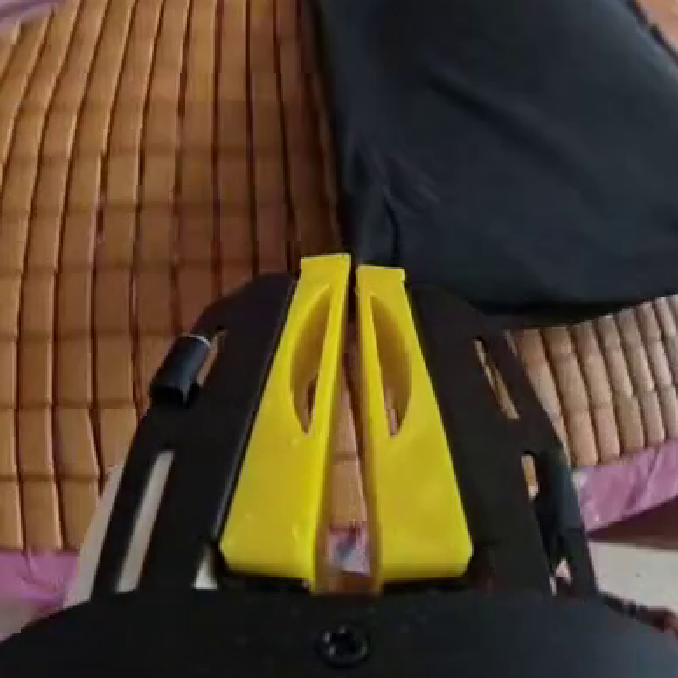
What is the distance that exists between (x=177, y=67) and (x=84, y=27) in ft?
0.435

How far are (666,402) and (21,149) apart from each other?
727mm

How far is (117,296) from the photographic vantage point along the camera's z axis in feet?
1.261

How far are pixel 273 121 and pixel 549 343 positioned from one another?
13.89 inches

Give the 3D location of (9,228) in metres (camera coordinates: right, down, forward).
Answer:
(-0.293, -0.087, 0.376)

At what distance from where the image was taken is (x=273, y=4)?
1.607ft

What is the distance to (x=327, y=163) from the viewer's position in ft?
1.467

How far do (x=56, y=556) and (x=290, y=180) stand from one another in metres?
0.377

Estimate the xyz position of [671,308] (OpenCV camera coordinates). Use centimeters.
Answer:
(40.4, -2.4, 52.1)

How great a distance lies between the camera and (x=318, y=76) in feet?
1.548

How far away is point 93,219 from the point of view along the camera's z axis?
39.4 cm

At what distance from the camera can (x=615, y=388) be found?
48.0 centimetres

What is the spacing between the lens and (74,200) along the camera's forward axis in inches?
15.42

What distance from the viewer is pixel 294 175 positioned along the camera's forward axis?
44.0 cm

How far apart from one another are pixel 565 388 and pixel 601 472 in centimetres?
9.8

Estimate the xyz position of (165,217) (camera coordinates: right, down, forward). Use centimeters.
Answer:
(-15.2, -10.1, 40.7)

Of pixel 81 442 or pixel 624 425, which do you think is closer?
pixel 81 442

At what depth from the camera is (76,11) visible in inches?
17.28

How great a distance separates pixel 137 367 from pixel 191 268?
0.094 metres
